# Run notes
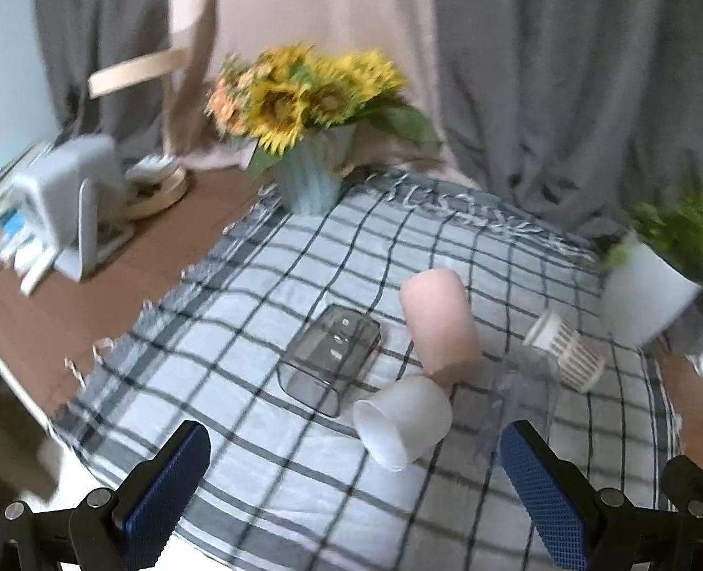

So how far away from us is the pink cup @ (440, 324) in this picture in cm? Approximately 33.7 centimetres
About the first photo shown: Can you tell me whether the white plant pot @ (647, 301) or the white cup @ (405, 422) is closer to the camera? The white cup
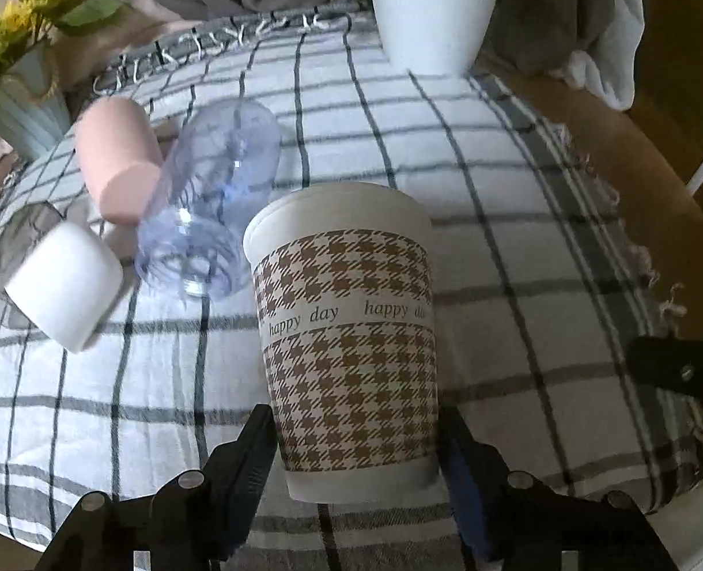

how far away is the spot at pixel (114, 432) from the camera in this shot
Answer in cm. Approximately 15.3 centimetres
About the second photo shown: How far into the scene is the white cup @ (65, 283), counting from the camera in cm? Approximately 15.1 centimetres
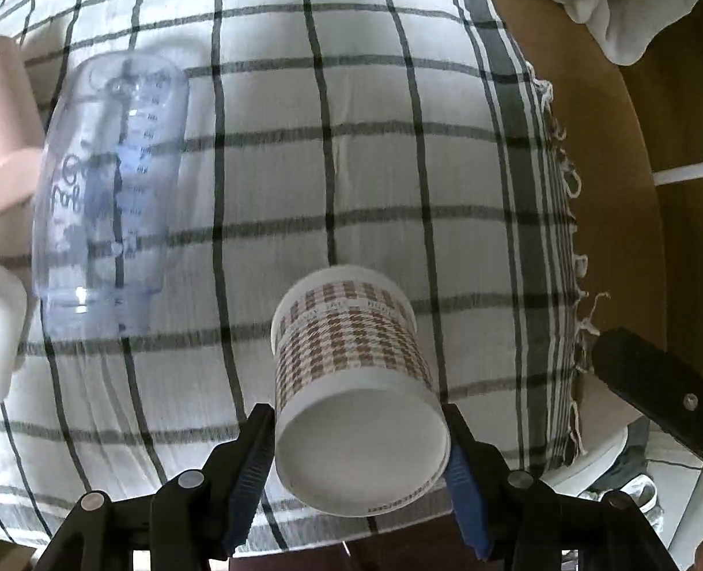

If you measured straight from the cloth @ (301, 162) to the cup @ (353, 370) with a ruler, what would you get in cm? Approximately 13.2 centimetres
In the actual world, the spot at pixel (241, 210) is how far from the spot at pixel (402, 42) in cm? Approximately 15.8 centimetres
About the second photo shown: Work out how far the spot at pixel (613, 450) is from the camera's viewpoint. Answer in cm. Approximately 13.4 centimetres
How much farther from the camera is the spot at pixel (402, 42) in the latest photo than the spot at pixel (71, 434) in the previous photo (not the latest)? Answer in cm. 4.7 centimetres
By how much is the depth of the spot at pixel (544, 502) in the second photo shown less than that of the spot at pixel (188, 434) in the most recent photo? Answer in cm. 10.5 centimetres
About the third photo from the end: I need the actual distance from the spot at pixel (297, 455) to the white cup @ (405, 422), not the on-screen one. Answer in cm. Approximately 10.5 centimetres
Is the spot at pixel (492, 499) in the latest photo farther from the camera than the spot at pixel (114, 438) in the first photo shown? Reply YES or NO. NO
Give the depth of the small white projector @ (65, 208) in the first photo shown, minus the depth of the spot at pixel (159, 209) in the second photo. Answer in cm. 20.6 centimetres
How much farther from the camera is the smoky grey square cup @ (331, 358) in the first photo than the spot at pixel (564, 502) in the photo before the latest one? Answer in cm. 29.9 centimetres
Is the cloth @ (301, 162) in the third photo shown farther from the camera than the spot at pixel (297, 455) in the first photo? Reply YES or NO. NO
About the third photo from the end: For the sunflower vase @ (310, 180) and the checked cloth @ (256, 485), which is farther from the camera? The sunflower vase
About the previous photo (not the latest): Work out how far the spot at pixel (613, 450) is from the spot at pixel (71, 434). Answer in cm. Approximately 31.5 centimetres
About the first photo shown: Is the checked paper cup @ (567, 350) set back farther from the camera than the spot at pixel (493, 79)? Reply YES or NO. NO
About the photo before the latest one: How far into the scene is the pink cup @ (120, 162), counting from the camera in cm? Approximately 19.7 centimetres
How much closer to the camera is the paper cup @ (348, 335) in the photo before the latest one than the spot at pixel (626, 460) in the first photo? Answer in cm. 18.0 centimetres
